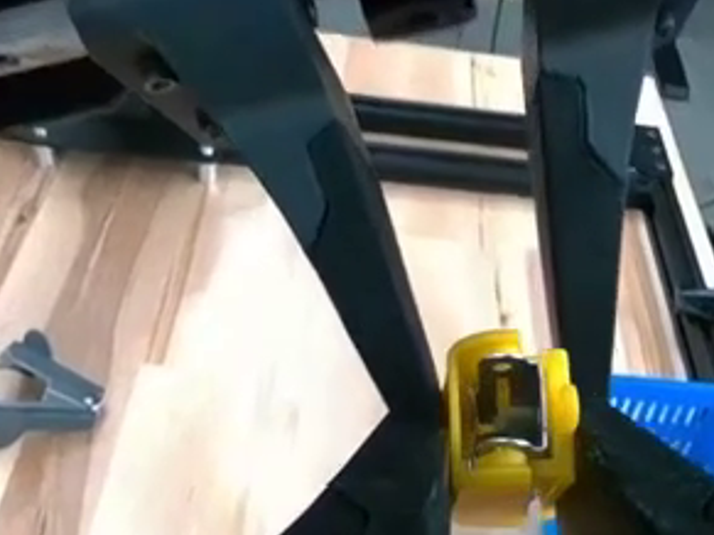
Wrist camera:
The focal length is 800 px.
From the camera, the spot at x=666, y=256 is more distant than the spot at x=82, y=371 by 3.5in.
From the camera, the spot at x=518, y=153 is more distant than the spot at x=617, y=231 by 18.9in.
From the camera, the spot at x=678, y=123 is more distant than the spot at x=62, y=197 by 67.1in.
From the look of it, the spot at x=72, y=106 is 6.7in from the camera.
The distance from the spot at x=666, y=256 to the spot at x=82, y=371 is 14.9in.
